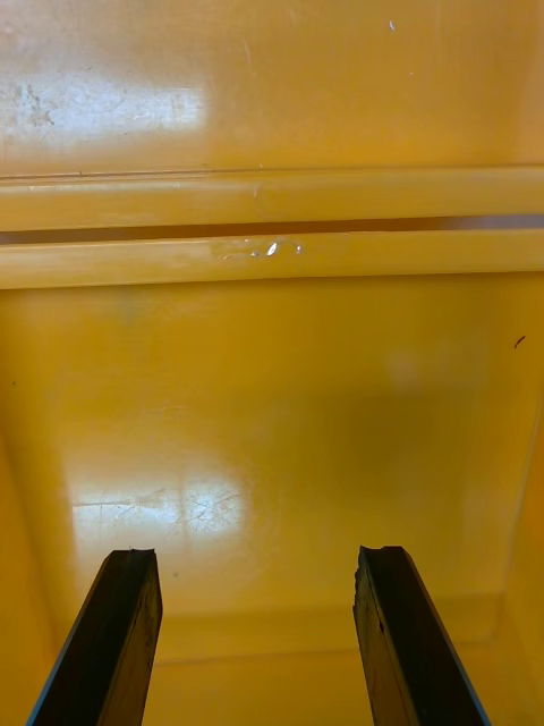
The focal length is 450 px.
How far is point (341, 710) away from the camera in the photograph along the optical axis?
0.290 meters

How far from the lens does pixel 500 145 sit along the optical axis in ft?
0.669

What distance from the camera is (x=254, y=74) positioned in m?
0.191

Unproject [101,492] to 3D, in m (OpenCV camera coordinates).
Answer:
(-0.092, 0.081, 0.254)

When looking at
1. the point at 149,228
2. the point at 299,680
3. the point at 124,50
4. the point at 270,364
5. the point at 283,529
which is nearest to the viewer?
the point at 149,228

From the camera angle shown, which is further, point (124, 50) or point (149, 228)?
point (124, 50)

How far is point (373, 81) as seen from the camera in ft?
0.634

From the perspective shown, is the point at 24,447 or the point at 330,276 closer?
the point at 330,276

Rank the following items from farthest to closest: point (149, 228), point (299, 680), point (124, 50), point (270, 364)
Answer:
point (299, 680), point (270, 364), point (124, 50), point (149, 228)

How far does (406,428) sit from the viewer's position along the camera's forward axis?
0.250 metres

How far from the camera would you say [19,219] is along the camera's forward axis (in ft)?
0.479

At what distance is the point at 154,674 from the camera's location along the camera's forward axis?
0.978 ft

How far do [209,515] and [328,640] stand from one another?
0.130 metres

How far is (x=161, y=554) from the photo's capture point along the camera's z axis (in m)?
0.269

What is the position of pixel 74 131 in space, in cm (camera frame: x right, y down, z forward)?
(-8.2, -9.7, 19.4)

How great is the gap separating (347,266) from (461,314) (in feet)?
0.345

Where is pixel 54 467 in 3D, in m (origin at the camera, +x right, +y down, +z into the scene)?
(-0.115, 0.065, 0.248)

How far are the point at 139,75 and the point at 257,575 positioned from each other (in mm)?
279

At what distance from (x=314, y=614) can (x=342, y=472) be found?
0.109 metres

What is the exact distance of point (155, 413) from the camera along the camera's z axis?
0.240 metres

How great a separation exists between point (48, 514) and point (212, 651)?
14.7 cm

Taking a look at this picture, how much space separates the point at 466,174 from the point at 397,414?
0.137 metres

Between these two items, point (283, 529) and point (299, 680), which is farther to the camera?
point (299, 680)
